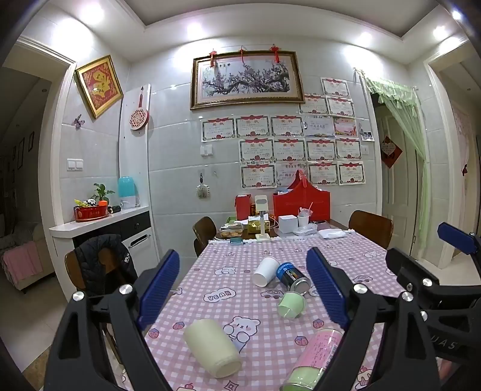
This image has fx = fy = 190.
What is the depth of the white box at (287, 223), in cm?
114.0
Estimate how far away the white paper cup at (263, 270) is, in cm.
56.0
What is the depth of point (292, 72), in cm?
131.4
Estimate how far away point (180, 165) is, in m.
1.493
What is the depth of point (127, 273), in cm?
87.2
